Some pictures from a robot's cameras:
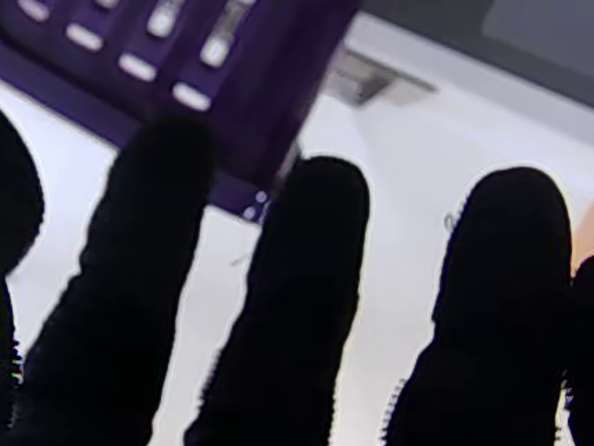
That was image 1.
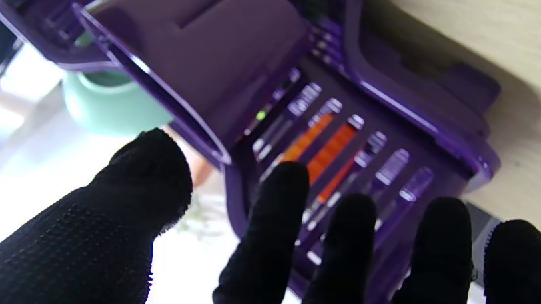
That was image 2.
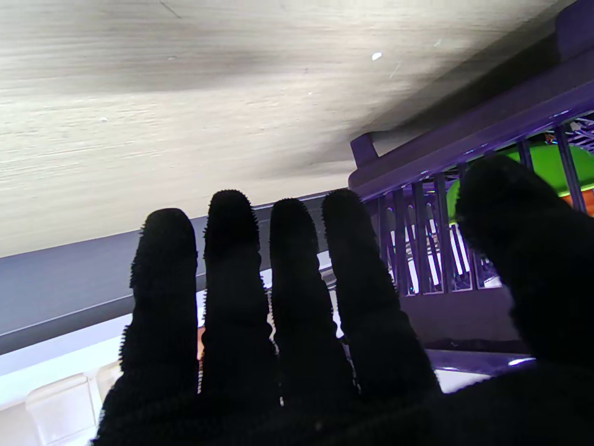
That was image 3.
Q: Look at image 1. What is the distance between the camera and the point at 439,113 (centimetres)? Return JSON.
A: {"result_cm": 65.4}
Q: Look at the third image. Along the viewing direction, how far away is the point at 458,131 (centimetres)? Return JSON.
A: {"result_cm": 23.9}
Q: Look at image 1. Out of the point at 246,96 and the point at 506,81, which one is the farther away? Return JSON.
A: {"result": "point at 506,81"}
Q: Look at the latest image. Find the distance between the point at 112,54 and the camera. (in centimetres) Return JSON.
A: {"result_cm": 13.6}
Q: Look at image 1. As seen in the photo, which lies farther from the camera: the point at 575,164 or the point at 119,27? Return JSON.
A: {"result": "point at 575,164"}
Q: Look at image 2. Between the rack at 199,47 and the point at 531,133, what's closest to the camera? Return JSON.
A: {"result": "rack at 199,47"}
